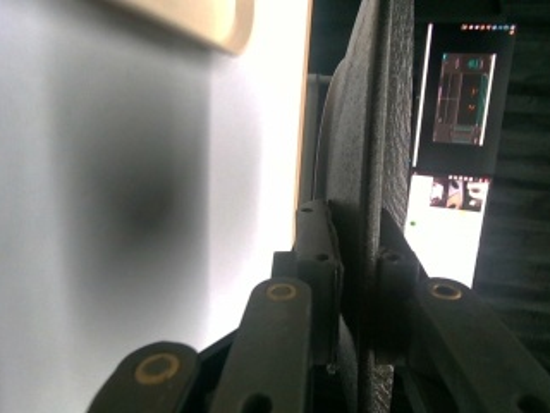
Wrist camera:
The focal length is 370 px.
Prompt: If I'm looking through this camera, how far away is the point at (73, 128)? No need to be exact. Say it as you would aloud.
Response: Fifteen centimetres

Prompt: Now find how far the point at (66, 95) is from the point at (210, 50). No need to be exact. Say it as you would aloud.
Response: Eleven centimetres

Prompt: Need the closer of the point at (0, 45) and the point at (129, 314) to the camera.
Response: The point at (0, 45)

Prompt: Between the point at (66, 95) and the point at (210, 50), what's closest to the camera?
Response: The point at (66, 95)

